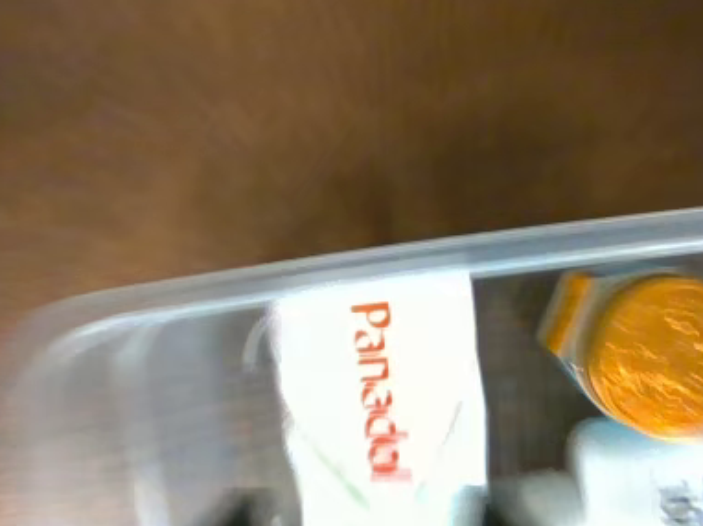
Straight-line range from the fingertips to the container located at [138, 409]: 0.146 m.
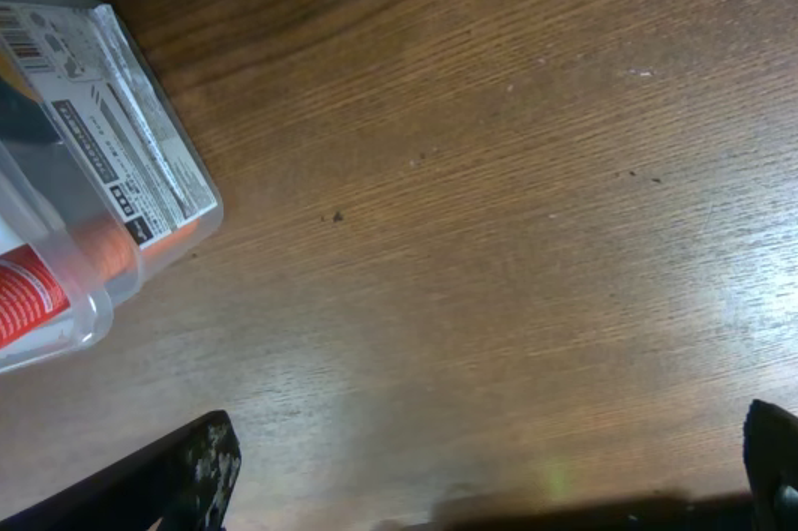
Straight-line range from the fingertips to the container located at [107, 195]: 0.169 m.
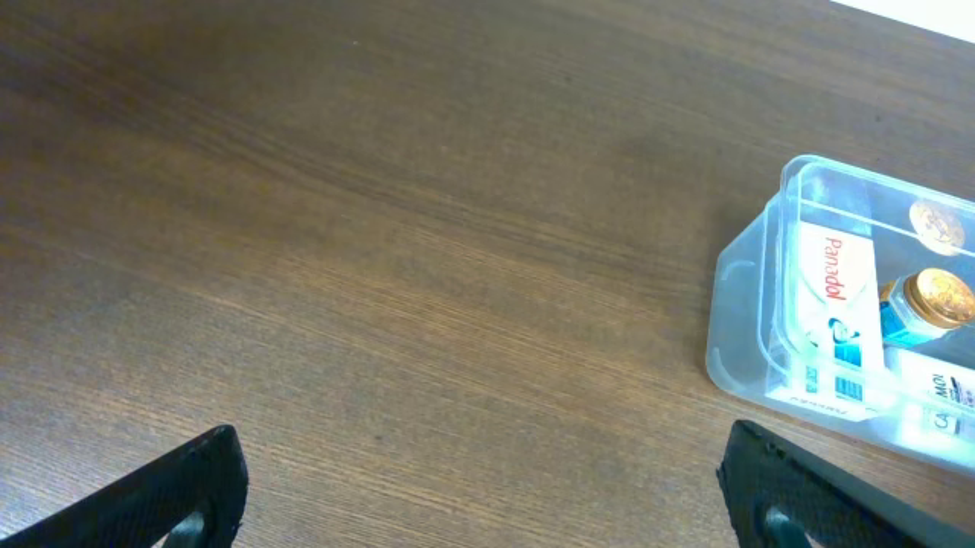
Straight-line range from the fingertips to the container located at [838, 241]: 0.336 m.
